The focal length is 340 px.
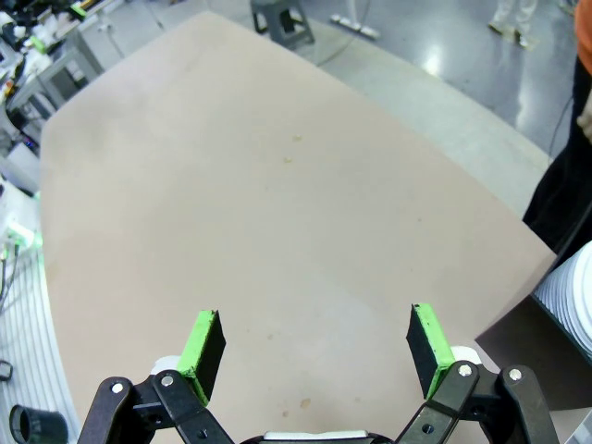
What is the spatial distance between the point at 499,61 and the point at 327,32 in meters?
1.319

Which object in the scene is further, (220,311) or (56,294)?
(56,294)

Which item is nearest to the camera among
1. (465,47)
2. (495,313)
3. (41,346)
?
(495,313)

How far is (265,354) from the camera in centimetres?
33.6

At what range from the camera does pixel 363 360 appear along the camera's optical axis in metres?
0.313

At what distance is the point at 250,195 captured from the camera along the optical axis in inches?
17.50

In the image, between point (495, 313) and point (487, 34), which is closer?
point (495, 313)

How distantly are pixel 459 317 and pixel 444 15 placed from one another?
286.6 centimetres

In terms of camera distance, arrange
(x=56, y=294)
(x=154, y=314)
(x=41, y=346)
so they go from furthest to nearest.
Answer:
(x=41, y=346), (x=56, y=294), (x=154, y=314)

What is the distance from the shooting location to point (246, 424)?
304mm

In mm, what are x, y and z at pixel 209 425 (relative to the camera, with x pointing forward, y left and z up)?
(70, 21, -47)

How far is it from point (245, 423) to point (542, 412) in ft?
1.015

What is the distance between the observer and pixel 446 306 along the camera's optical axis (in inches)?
12.51

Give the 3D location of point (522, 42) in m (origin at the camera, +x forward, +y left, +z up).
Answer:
(1.793, -1.665, 1.383)

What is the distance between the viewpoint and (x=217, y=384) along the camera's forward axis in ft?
1.083

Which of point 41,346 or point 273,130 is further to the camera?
point 41,346

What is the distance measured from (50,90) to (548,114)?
10.184 ft

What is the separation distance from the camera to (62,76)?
6.077 ft

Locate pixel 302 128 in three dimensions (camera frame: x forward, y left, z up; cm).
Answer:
(48.5, -1.0, 15.1)

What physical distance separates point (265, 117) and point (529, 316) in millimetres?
457

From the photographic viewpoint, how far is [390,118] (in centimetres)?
45.6

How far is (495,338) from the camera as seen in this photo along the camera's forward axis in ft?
0.822

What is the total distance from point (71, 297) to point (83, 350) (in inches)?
3.69
